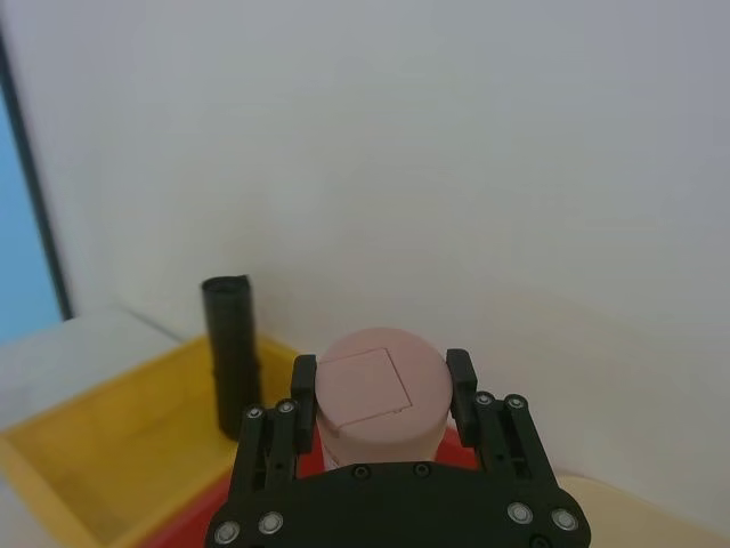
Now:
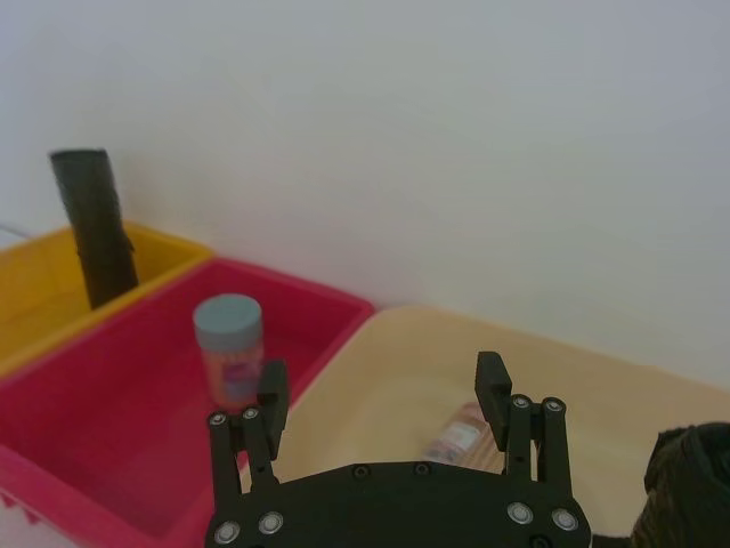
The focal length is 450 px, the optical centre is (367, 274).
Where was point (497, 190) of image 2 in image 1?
[684, 373]
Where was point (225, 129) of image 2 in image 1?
[364, 264]
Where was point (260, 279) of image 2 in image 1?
hidden
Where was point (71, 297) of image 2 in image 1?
[198, 405]
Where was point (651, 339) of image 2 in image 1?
out of view
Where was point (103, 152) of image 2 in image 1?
[246, 280]
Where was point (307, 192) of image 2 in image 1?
[446, 336]
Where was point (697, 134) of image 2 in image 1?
out of view
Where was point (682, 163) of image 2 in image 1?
out of view
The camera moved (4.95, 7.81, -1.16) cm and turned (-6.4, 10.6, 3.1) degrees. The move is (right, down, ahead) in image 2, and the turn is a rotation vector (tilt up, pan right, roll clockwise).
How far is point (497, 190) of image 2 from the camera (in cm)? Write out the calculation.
Same point in image 1: (684, 373)
Lens distortion: small
With the camera's turn undone = (684, 373) rotated by (6.4, -10.6, -3.1) degrees = (572, 301)
Disparity in y = 301 − 190 = 111 px
Pixels from centre = 301 − 274 = 27 px
Depth = (focal length × move down − pixels from centre × move ahead) ÷ disparity = (450 × 7.81 − 27 × (-1.16)) ÷ 111 = (3514.5 − (-31.32)) ÷ 111 = 3545.82 ÷ 111 = 31.9 cm
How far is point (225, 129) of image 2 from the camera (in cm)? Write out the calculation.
Same point in image 1: (364, 264)
Lens distortion: small
With the camera's turn undone = (364, 264) rotated by (6.4, -10.6, -3.1) degrees = (277, 215)
Disparity in y = 215 − 129 = 86 px
Pixels from centre = 215 − 274 = -59 px
Depth = (focal length × move down − pixels from centre × move ahead) ÷ disparity = (450 × 7.81 − (-59) × (-1.16)) ÷ 86 = (3514.5 − 68.44) ÷ 86 = 3446.06 ÷ 86 = 40.1 cm
